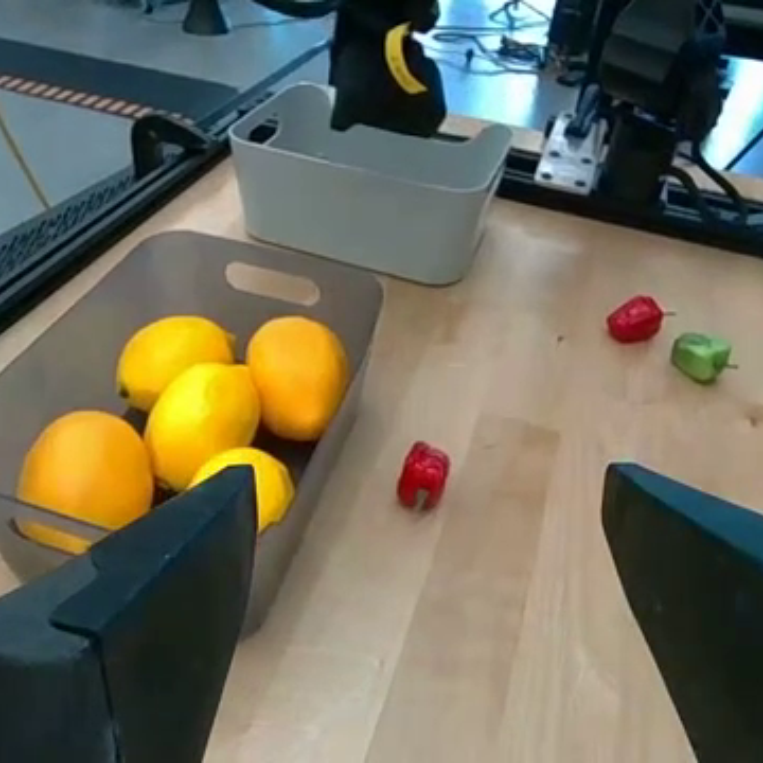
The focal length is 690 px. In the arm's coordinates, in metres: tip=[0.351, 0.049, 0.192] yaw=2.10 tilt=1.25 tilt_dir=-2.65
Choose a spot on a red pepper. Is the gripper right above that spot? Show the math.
Red pepper: pixel (420, 484)
Where the gripper would land: below the picture
Error right in the picture: about 0.031 m
Error up in the picture: about 0.166 m
Picture right, in the arm's axes = (cos(yaw), sin(yaw)) = (cos(2.10), sin(2.10)) = (-0.505, 0.863)
Picture up, in the arm's axes = (-sin(yaw), cos(yaw)) = (-0.863, -0.505)
Move = error right * picture right + error up * picture up = 0.031 * (-0.505, 0.863) + 0.166 * (-0.863, -0.505) = (-0.159, -0.057) m
New position = tip + move = (0.351, 0.049) + (-0.159, -0.057) = (0.192, -0.008) m
Distance to move = sqrt((-0.159)^2 + (-0.057)^2) = 0.169 m
Lined up (within 0.02 m)? 0.169 >= 0.02, so no
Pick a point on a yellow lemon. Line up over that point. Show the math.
Yellow lemon: pixel (181, 342)
Where the gripper would land: below the picture
Error right in the picture: about -0.096 m
Error up in the picture: about 0.222 m
Picture right, in the arm's axes = (cos(yaw), sin(yaw)) = (cos(2.10), sin(2.10)) = (-0.505, 0.863)
Picture up, in the arm's axes = (-sin(yaw), cos(yaw)) = (-0.863, -0.505)
Move = error right * picture right + error up * picture up = -0.096 * (-0.505, 0.863) + 0.222 * (-0.863, -0.505) = (-0.143, -0.195) m
New position = tip + move = (0.351, 0.049) + (-0.143, -0.195) = (0.208, -0.146) m
Distance to move = sqrt((-0.143)^2 + (-0.195)^2) = 0.242 m
Already lined up (within 0.02 m)? 0.242 >= 0.02, so no
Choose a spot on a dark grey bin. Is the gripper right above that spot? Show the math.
Dark grey bin: pixel (172, 278)
Where the gripper would land: below the picture
Error right in the picture: about -0.112 m
Error up in the picture: about 0.276 m
Picture right, in the arm's axes = (cos(yaw), sin(yaw)) = (cos(2.10), sin(2.10)) = (-0.505, 0.863)
Picture up, in the arm's axes = (-sin(yaw), cos(yaw)) = (-0.863, -0.505)
Move = error right * picture right + error up * picture up = -0.112 * (-0.505, 0.863) + 0.276 * (-0.863, -0.505) = (-0.182, -0.236) m
New position = tip + move = (0.351, 0.049) + (-0.182, -0.236) = (0.169, -0.187) m
Distance to move = sqrt((-0.182)^2 + (-0.236)^2) = 0.298 m
Lined up (within 0.02 m)? 0.298 >= 0.02, so no
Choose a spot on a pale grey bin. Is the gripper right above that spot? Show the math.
Pale grey bin: pixel (369, 198)
Where the gripper would land: below the picture
Error right in the picture: about 0.001 m
Error up in the picture: about 0.377 m
Picture right, in the arm's axes = (cos(yaw), sin(yaw)) = (cos(2.10), sin(2.10)) = (-0.505, 0.863)
Picture up, in the arm's axes = (-sin(yaw), cos(yaw)) = (-0.863, -0.505)
Move = error right * picture right + error up * picture up = 0.001 * (-0.505, 0.863) + 0.377 * (-0.863, -0.505) = (-0.326, -0.190) m
New position = tip + move = (0.351, 0.049) + (-0.326, -0.190) = (0.025, -0.141) m
Distance to move = sqrt((-0.326)^2 + (-0.190)^2) = 0.377 m
Lined up (within 0.02 m)? 0.377 >= 0.02, so no
